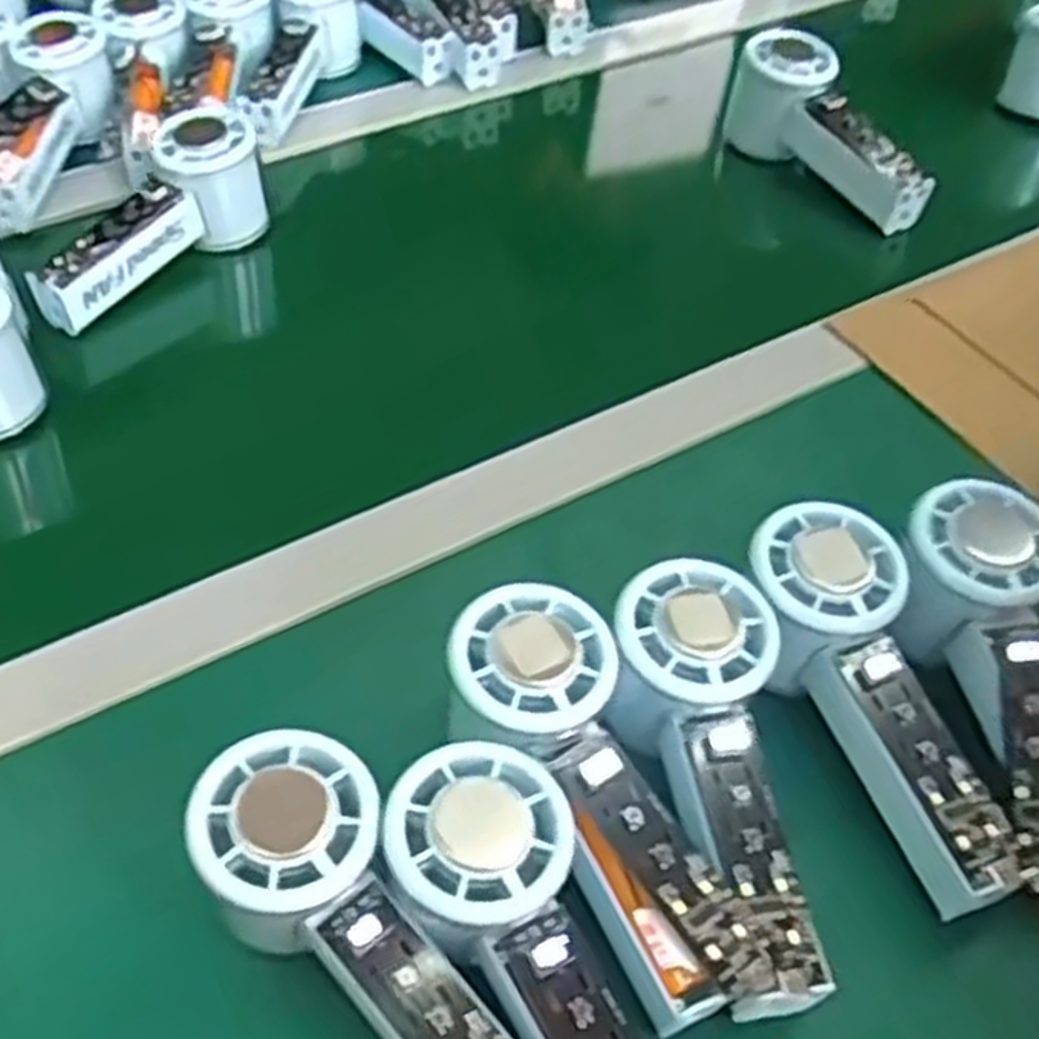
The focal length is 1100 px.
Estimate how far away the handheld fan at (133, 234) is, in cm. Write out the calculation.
Opposite edges: (26, 277), (260, 154)
Physical span ~ 14.3 cm
Apparent span = sqrt((260 - 26)**2 + (277 - 154)**2) = 264 px
Depth = focal length * physical span / apparent span = 1100 * 14.3 / 264 = 59.6 cm
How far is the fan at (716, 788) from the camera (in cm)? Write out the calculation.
Opposite edges: (678, 558), (748, 1020)
Physical span ~ 16.3 cm
Apparent span = sqrt((748 - 678)**2 + (1020 - 558)**2) = 467 px
Depth = focal length * physical span / apparent span = 1100 * 16.3 / 467 = 38.4 cm
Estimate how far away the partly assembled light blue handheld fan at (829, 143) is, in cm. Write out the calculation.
Opposite edges: (734, 70), (936, 185)
Physical span ~ 14.5 cm
Apparent span = sqrt((936 - 734)**2 + (185 - 70)**2) = 232 px
Depth = focal length * physical span / apparent span = 1100 * 14.5 / 232 = 68.8 cm
